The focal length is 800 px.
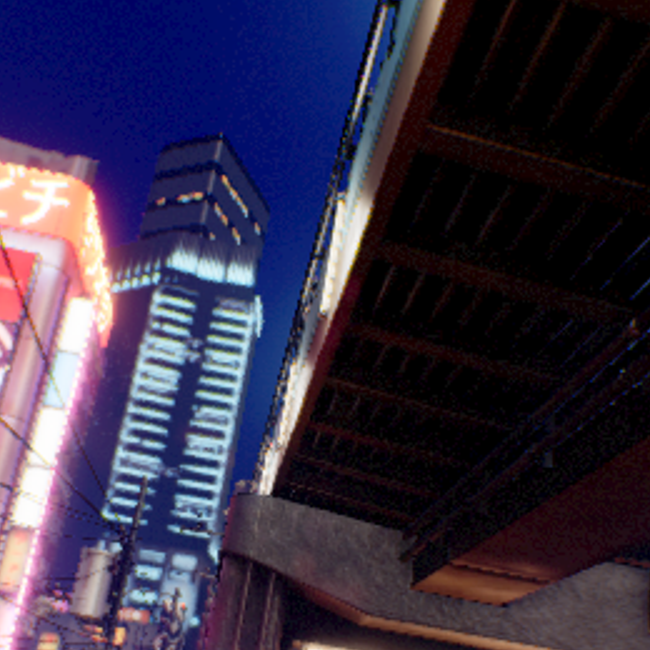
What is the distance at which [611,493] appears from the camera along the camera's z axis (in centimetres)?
1064

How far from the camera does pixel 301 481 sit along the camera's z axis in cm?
1696

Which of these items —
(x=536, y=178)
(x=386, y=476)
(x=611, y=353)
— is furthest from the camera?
(x=386, y=476)

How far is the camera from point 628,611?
1762 centimetres

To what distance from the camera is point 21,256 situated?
44.1 metres

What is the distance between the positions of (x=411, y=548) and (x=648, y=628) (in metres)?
5.91

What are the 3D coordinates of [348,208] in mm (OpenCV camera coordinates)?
(272, -1412, 11224)

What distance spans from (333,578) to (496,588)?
135 inches

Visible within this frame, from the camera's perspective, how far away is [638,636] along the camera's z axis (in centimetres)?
1738

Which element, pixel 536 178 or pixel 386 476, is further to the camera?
pixel 386 476

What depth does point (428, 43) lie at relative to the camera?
23.0 ft

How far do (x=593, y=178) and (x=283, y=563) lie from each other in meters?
11.5

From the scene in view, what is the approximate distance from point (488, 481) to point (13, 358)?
113 ft

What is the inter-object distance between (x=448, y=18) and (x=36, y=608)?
1609cm

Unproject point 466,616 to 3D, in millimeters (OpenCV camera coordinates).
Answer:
(3121, 6418, 16940)

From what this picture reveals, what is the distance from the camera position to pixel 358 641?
17639 millimetres

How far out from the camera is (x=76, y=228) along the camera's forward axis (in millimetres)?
46837

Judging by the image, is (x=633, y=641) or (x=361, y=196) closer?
(x=361, y=196)

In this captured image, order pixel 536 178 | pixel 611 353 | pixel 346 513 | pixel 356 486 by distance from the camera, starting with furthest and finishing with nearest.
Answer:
1. pixel 346 513
2. pixel 356 486
3. pixel 611 353
4. pixel 536 178

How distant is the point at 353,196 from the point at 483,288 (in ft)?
7.46

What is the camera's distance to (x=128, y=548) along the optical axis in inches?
749

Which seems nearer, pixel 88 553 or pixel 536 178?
pixel 536 178

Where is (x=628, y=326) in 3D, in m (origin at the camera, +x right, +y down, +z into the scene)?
(3.29, 0.11, 9.26)
